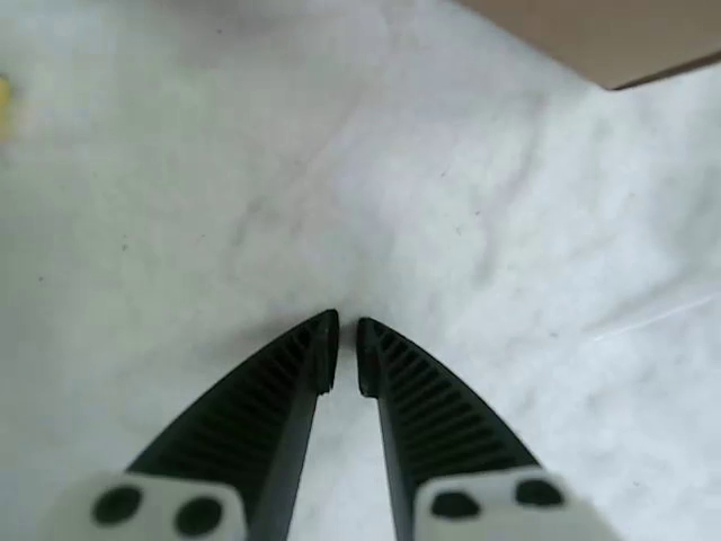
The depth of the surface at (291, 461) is 98 mm.
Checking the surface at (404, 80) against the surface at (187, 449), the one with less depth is the surface at (187, 449).
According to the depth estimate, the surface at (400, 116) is 117 mm from the camera.
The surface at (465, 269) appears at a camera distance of 124 mm.
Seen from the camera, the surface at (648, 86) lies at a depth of 115 mm.
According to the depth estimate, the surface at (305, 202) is 121 mm from the camera.
